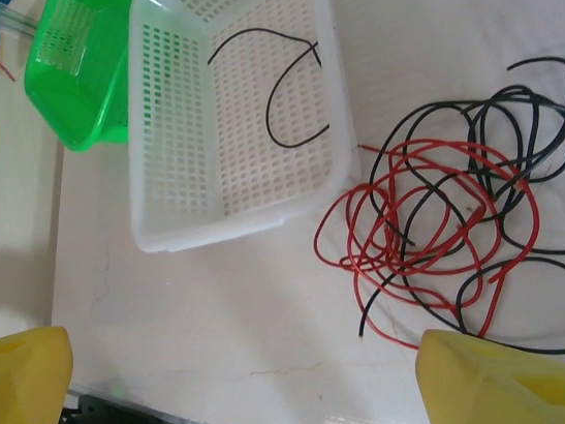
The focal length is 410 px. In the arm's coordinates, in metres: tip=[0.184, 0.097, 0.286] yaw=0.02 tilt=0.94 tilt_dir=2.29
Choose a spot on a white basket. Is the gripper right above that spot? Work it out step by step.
White basket: pixel (212, 181)
Going straight down, the gripper lands at: (493, 306)
Gap right in the image ≈ -0.288 m
Gap up in the image ≈ 0.143 m
Image right, in the arm's axes = (cos(yaw), sin(yaw)) = (cos(0.02), sin(0.02)) = (1.000, 0.020)
Image up, in the arm's axes = (-sin(yaw), cos(yaw)) = (-0.020, 1.000)
Move = gap right × image right + gap up × image up = -0.288 × (1.000, 0.020) + 0.143 × (-0.020, 1.000) = (-0.291, 0.137) m
Goal = tip + move = (0.184, 0.097) + (-0.291, 0.137) = (-0.107, 0.234) m
Length of the move = √((-0.291)² + 0.137²) = 0.322 m
Lined up (within 0.02 m)? 0.322 ≥ 0.02, so no
